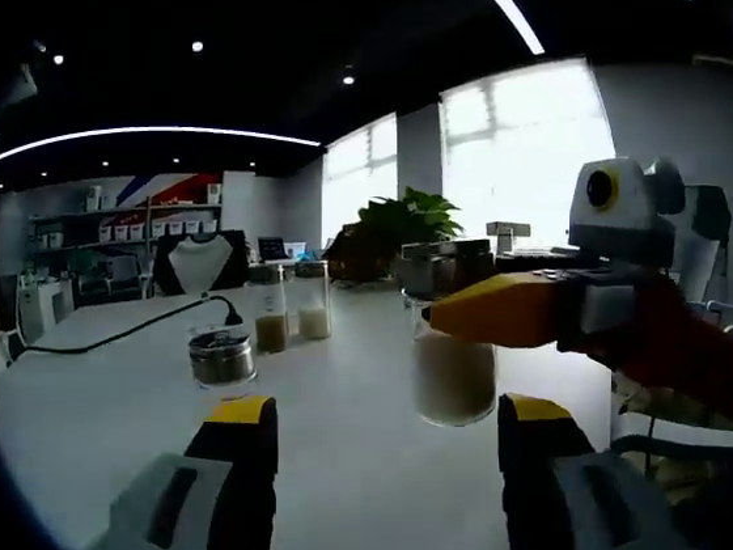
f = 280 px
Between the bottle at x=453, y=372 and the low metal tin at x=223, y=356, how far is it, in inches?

Roughly 4.9 inches

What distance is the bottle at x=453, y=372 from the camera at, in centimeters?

Roughly 10.8 centimeters

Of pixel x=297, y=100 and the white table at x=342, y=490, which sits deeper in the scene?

Pixel x=297, y=100

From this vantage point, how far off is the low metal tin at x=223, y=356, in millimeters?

Roughly 140 millimeters

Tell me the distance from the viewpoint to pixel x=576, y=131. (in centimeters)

Roughly 152.0 centimeters

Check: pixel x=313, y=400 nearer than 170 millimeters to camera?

No

